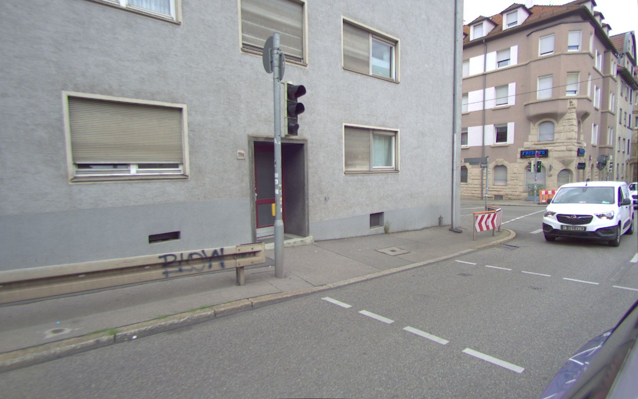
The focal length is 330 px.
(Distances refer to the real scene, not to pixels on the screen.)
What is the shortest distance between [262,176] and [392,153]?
4.59 meters

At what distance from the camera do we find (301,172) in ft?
26.5

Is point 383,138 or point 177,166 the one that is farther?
point 383,138

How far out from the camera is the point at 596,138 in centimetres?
2950

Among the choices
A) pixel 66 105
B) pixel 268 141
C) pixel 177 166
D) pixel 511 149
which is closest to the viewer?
pixel 66 105

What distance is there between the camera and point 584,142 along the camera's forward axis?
26489 millimetres

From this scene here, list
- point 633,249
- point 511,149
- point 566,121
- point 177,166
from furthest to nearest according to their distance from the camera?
point 511,149
point 566,121
point 633,249
point 177,166

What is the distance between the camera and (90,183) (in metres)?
5.23

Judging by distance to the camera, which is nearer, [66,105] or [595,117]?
[66,105]

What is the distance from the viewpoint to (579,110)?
25.0m

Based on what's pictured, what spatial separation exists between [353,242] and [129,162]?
5.22 m

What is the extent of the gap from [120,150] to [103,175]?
1.57 ft

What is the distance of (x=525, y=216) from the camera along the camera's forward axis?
54.3 ft

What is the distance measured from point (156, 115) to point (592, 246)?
37.4ft

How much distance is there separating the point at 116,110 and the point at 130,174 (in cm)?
103

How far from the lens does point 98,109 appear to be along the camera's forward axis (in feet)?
17.5

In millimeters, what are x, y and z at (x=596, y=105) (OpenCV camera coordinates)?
(24513, -7573, 28723)

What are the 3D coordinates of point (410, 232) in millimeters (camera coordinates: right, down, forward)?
(3035, 1113, 10484)

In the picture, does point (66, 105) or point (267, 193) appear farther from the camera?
point (267, 193)

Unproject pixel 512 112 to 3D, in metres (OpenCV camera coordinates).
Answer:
(16.96, -6.85, 28.22)

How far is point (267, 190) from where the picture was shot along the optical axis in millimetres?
8332

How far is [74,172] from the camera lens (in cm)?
515

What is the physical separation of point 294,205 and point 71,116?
4.83 metres
